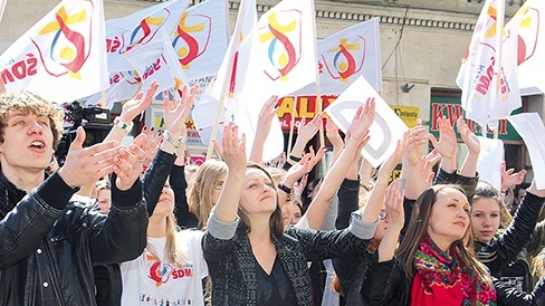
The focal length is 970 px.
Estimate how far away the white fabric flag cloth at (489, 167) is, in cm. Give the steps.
Edge pixels: (501, 139), (498, 191)
Actual size ~ 36.1 cm
Size in the image = sqrt((501 - 498)**2 + (191 - 139)**2) = 52 px
Distance = focal length * actual size / size in the image = 970 * 36.1 / 52 = 673.4 cm
